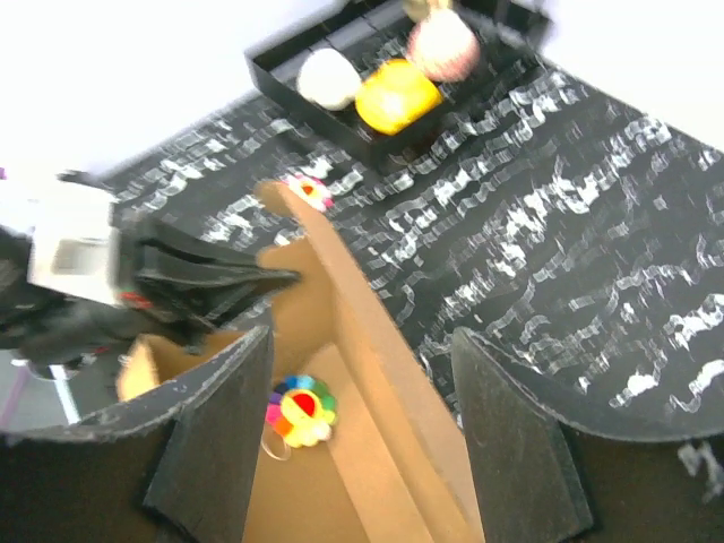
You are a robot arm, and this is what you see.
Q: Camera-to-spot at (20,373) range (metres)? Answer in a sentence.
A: In this image, the depth of the spot at (20,373) is roughly 0.526 metres.
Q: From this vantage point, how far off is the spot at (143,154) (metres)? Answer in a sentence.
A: The camera is separated from the spot at (143,154) by 0.714 metres.
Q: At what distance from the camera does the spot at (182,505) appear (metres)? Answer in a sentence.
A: The spot at (182,505) appears at a camera distance of 0.074 metres.
